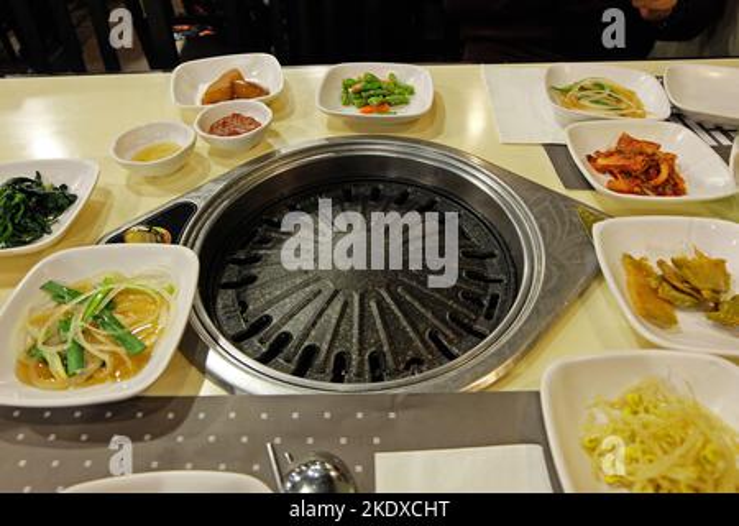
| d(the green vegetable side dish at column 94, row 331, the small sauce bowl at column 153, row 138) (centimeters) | 26.3 |
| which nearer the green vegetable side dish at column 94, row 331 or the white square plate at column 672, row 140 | green vegetable side dish |
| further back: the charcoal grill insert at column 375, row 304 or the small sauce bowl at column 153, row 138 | small sauce bowl |
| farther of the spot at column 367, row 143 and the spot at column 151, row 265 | spot at column 367, row 143 |
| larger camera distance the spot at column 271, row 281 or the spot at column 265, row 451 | spot at column 271, row 281 |
